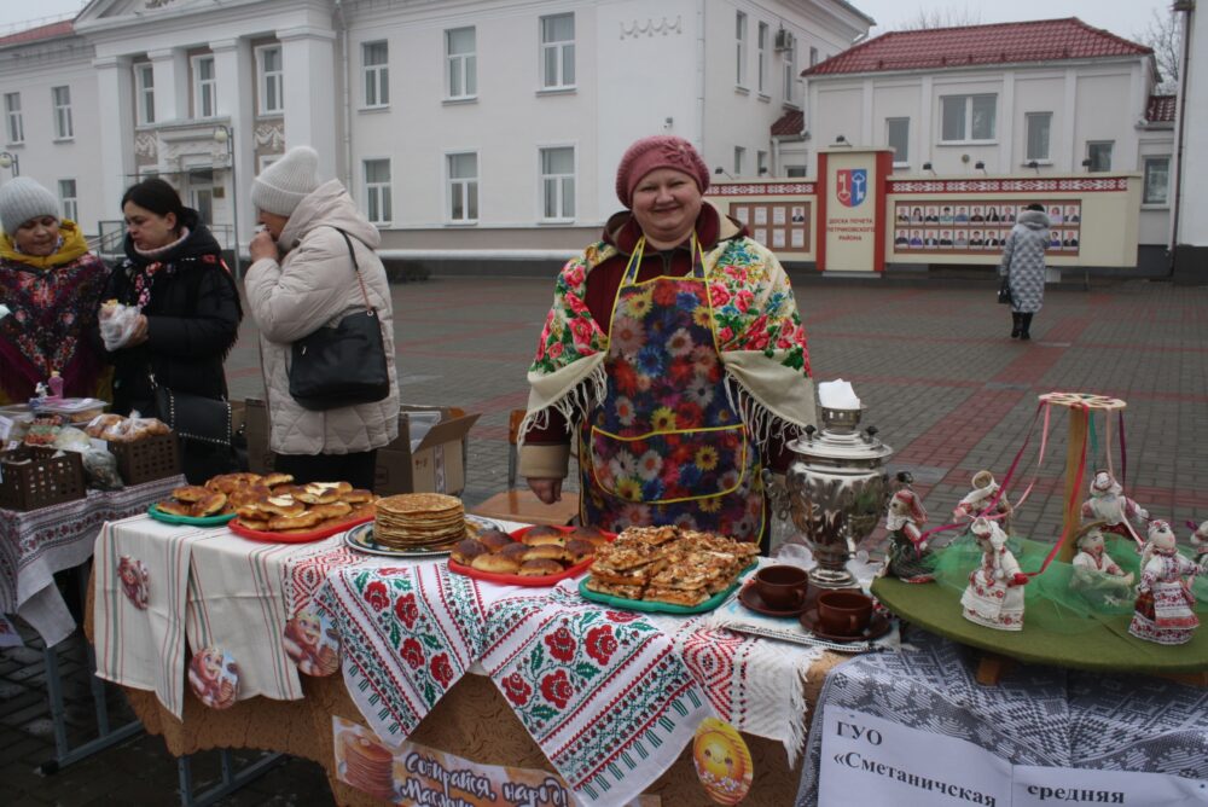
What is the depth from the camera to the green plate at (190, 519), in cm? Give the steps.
Edge pixels: (147, 512), (229, 522)
Real span across the line of sight ≈ 24.0 cm
Apparent span = √((229 − 147)² + (522 − 512)²) = 83 px
Focal length ≈ 1040 px
Depth = focal length × real span / apparent span = 1040 × 24.0 / 83 = 300.7 cm
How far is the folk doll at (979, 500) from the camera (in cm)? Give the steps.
Edge pixels: (978, 471), (1007, 530)
Real span across the line of sight ≈ 13.5 cm
Apparent span = √((1007 − 978)² + (530 − 471)²) = 66 px
Depth = focal length × real span / apparent span = 1040 × 13.5 / 66 = 212.7 cm
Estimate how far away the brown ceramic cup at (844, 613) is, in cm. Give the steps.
Edge pixels: (815, 610), (873, 610)
Real span across the line of sight ≈ 11.4 cm
Apparent span = 873 − 815 = 58 px
Depth = focal length × real span / apparent span = 1040 × 11.4 / 58 = 204.4 cm
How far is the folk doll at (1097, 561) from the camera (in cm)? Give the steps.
Edge pixels: (1098, 525), (1098, 605)
Real span across the line of sight ≈ 15.0 cm
Apparent span = 605 − 525 = 80 px
Depth = focal length × real span / apparent span = 1040 × 15.0 / 80 = 195.0 cm
